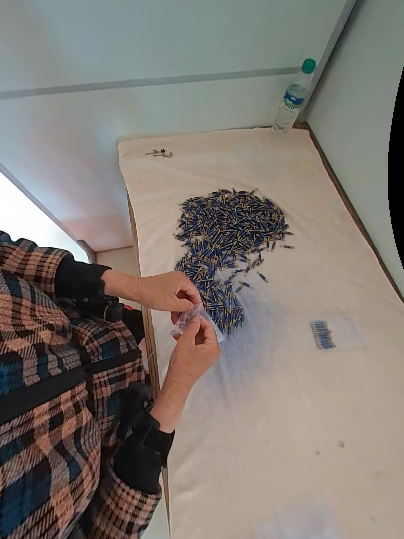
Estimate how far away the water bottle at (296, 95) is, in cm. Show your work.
Opposite edges: (311, 58), (279, 131)
Real size ≈ 25.6 cm
Size in the image = sqrt((311 - 279)^2 + (131 - 58)^2) = 80 px
Focal length ≈ 220 px
Depth = focal length * real size / size in the image = 220 * 25.6 / 80 = 70.4 cm
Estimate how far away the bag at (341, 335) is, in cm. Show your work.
Opposite edges: (313, 337), (361, 330)
Real size ≈ 12.4 cm
Size in the image = sqrt((361 - 313)^2 + (337 - 330)^2) = 49 px
Depth = focal length * real size / size in the image = 220 * 12.4 / 49 = 55.7 cm
